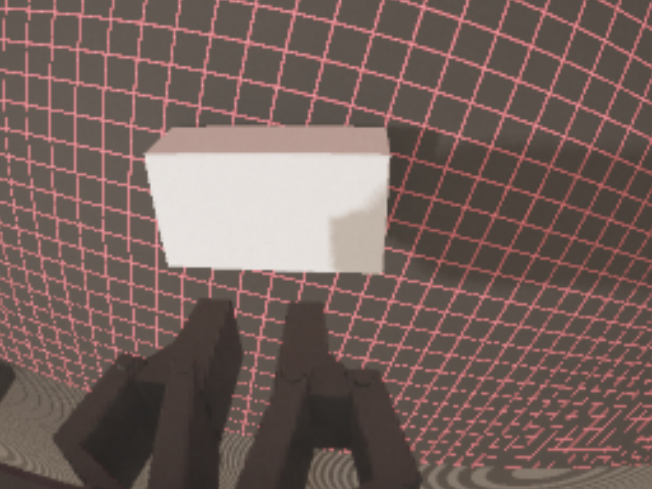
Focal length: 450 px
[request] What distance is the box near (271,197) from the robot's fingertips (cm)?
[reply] 5.1 centimeters
